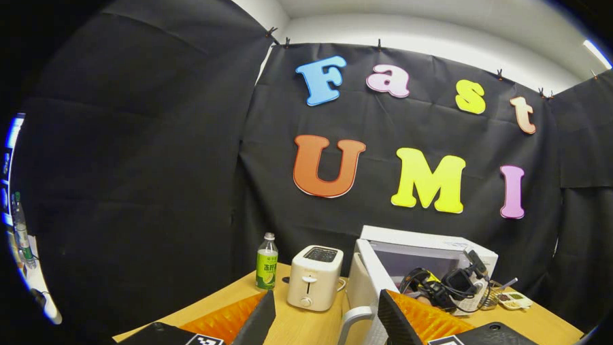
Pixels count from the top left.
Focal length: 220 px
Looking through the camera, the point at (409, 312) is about 9.3 cm away.
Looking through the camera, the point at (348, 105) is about 96.3 cm away.
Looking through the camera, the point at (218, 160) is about 85.7 cm away.
